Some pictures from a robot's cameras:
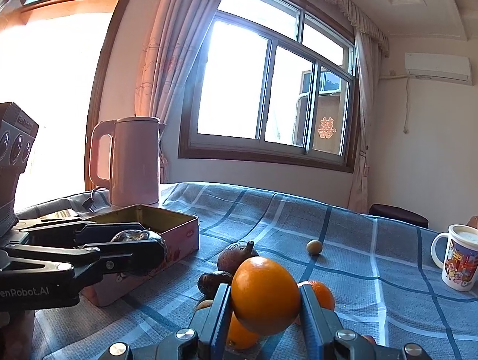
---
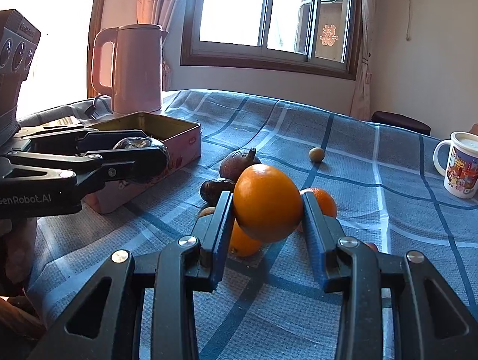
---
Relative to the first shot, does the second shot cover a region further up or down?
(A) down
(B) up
A
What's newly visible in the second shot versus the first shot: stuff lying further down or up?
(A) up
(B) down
B
